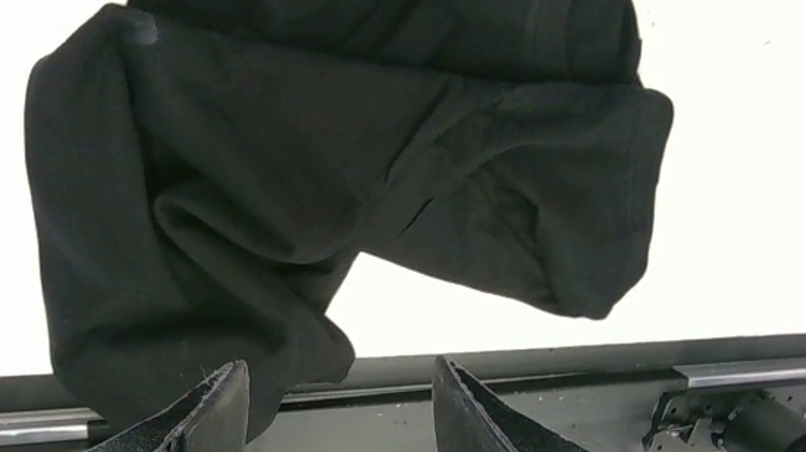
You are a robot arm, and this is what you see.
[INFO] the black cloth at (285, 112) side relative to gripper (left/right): left
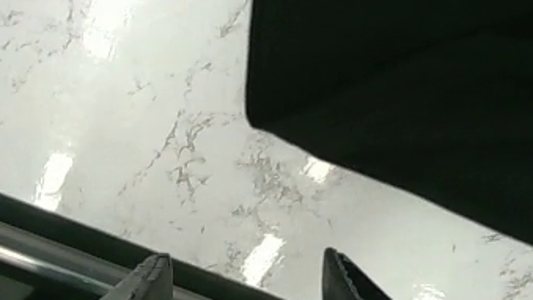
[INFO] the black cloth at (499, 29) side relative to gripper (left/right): right
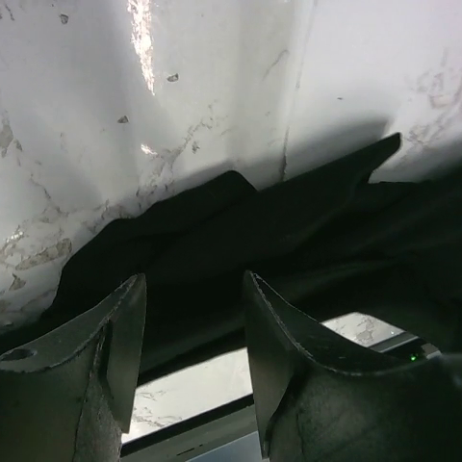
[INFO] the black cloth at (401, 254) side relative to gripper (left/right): right
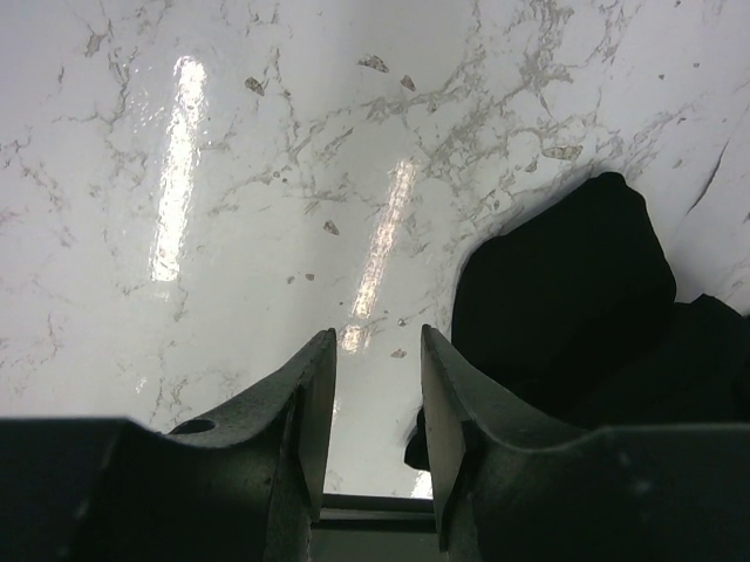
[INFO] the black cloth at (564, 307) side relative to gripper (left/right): right
